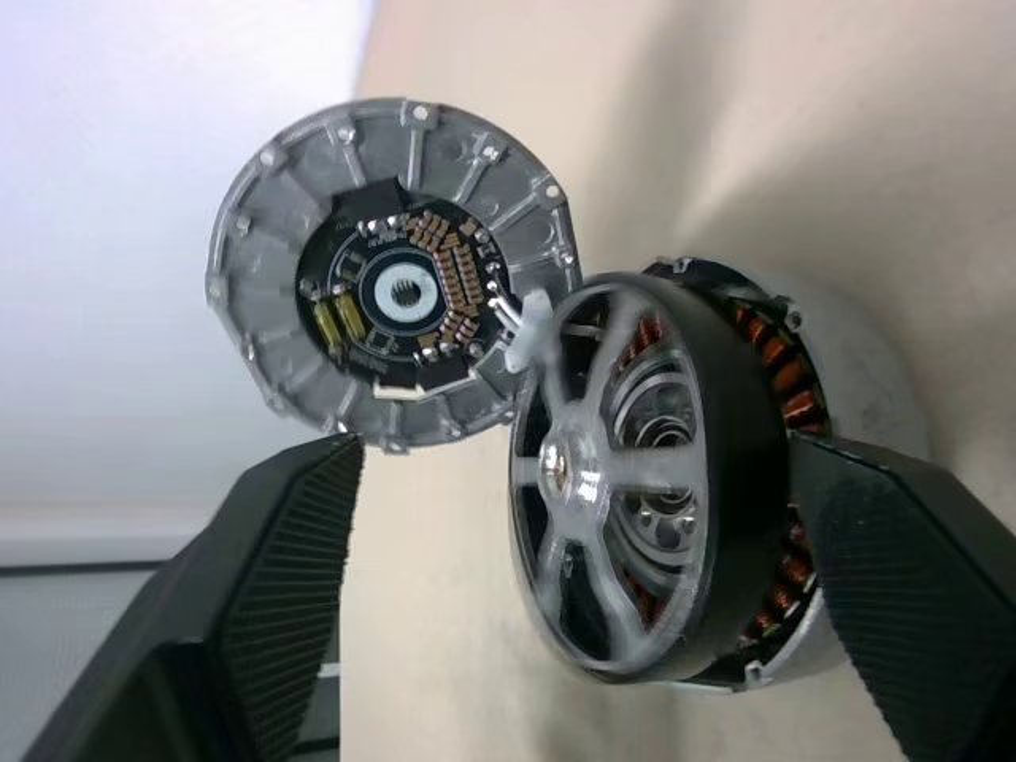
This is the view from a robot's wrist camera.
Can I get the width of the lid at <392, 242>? about 80 millimetres
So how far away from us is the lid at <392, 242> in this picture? about 157 millimetres
